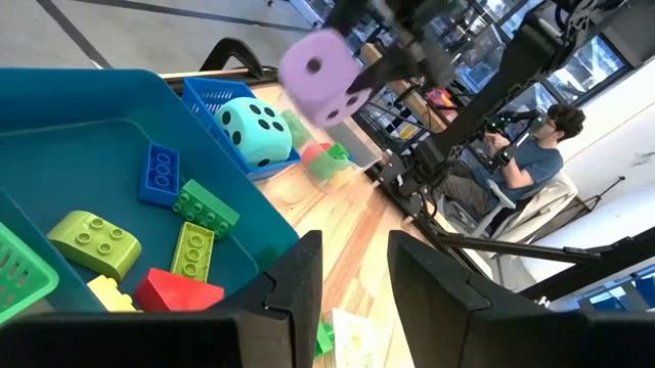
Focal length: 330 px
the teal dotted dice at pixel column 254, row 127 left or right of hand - Left.
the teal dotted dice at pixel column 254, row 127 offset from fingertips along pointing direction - 30.3 centimetres.
